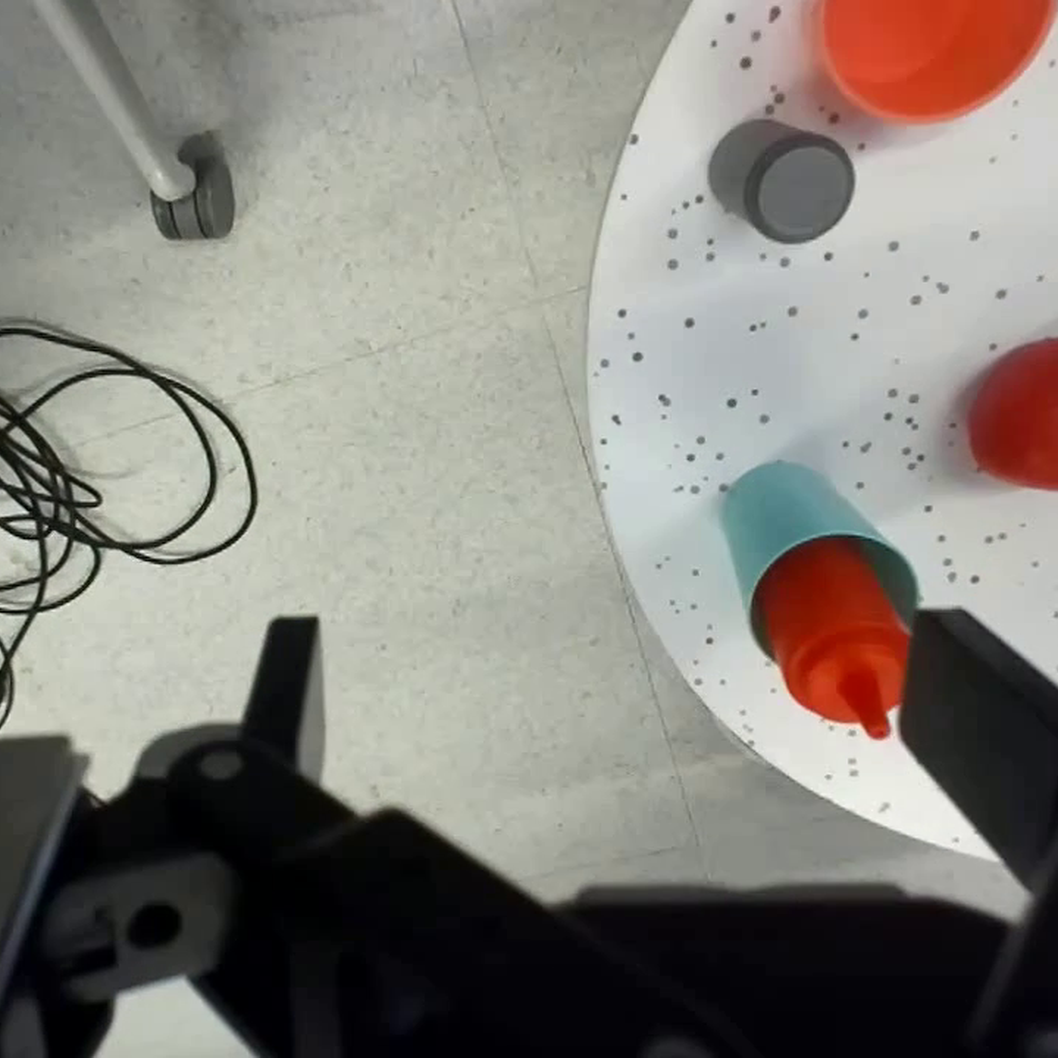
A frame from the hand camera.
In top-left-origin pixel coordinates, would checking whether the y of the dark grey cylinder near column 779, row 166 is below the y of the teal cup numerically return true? yes
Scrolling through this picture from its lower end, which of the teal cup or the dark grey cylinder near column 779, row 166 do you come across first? the teal cup
